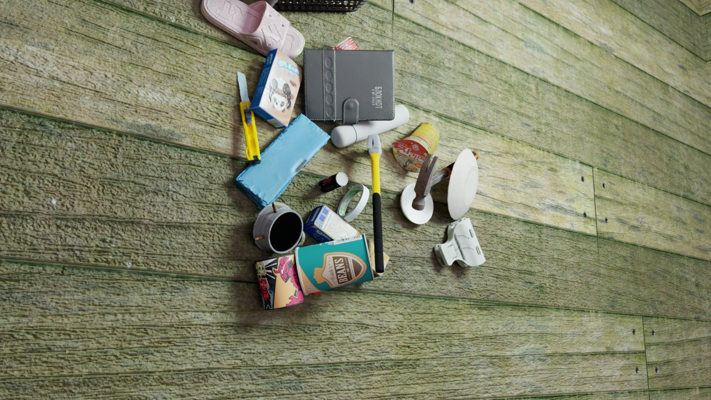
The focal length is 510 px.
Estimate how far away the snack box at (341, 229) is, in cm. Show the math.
Opposite edges: (304, 222), (375, 274)
Actual size parallel to the image plane ~ 19.5 cm
Size in the image = sqrt((375 - 304)**2 + (274 - 222)**2) = 88 px
Depth = focal length * actual size / size in the image = 510 * 19.5 / 88 = 113.0 cm
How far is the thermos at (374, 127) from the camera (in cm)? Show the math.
Opposite edges: (330, 140), (408, 112)
Actual size parallel to the image plane ~ 20.1 cm
Size in the image = sqrt((408 - 330)**2 + (140 - 112)**2) = 83 px
Depth = focal length * actual size / size in the image = 510 * 20.1 / 83 = 123.5 cm
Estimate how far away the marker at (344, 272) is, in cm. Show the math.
Opposite edges: (314, 268), (367, 268)
Actual size parallel to the image plane ~ 11.5 cm
Size in the image = 367 - 314 = 53 px
Depth = focal length * actual size / size in the image = 510 * 11.5 / 53 = 110.7 cm
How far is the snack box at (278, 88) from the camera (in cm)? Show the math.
Opposite edges: (288, 56), (266, 121)
Actual size parallel to the image plane ~ 14.8 cm
Size in the image = sqrt((288 - 266)**2 + (121 - 56)**2) = 69 px
Depth = focal length * actual size / size in the image = 510 * 14.8 / 69 = 109.4 cm
